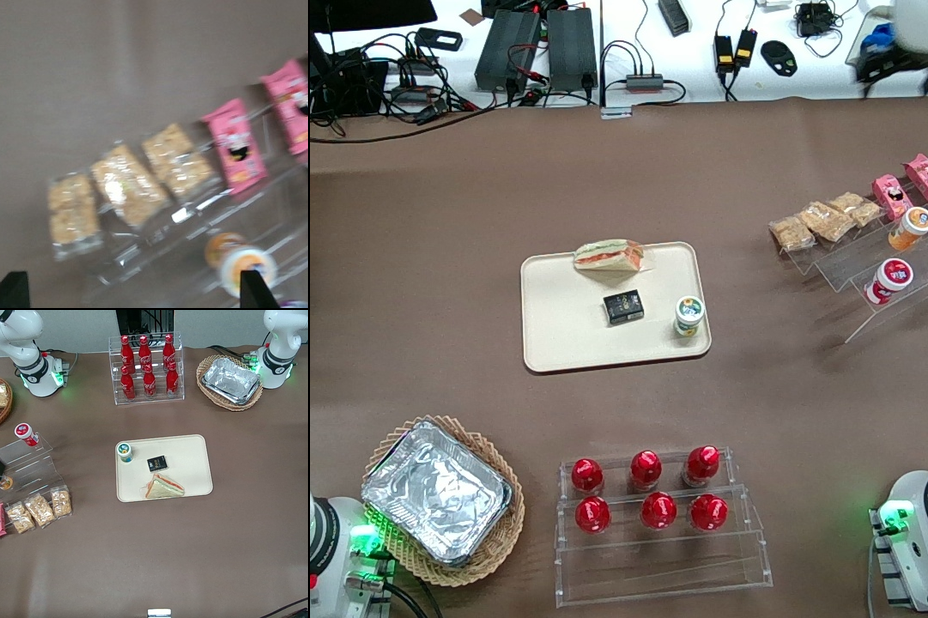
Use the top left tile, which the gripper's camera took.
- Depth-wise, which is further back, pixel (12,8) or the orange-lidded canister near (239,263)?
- I think pixel (12,8).
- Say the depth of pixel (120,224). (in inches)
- Pixel (120,224) sits about 21.5 inches away.
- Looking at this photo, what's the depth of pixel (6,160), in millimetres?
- It's roughly 534 millimetres from the lens.
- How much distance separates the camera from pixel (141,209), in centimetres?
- Close to 50.1 centimetres.
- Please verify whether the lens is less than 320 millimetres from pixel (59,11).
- no
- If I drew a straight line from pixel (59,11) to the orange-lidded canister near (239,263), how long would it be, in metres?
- They're about 0.431 metres apart.
